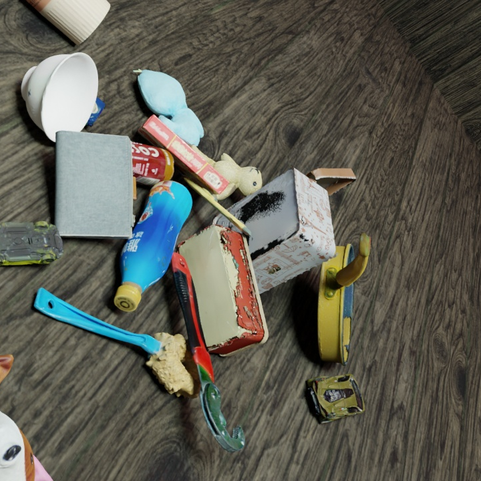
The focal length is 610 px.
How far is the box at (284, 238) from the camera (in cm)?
96.0
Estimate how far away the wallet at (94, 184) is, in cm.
76.6
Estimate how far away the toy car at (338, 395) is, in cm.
98.4
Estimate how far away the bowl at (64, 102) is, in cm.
79.8
